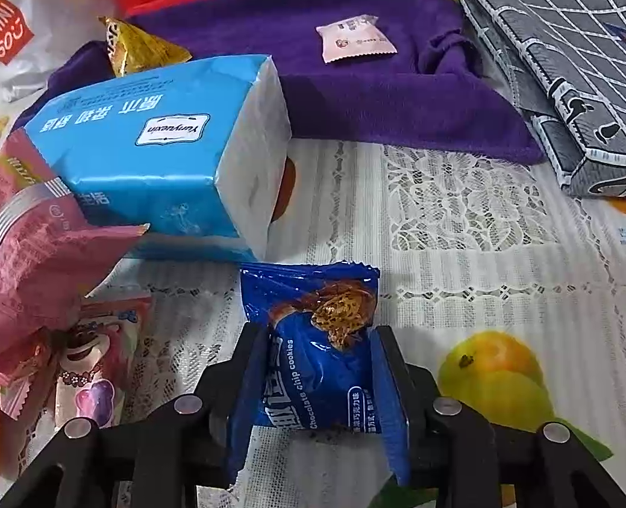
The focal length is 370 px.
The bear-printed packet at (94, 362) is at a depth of 11.1 centimetres.
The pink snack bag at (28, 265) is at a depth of 9.1 centimetres.
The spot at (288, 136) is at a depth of 18.7 centimetres.
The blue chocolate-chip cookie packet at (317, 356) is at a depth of 10.8 centimetres.
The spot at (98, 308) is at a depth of 13.5 centimetres.
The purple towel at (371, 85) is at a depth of 16.4 centimetres.
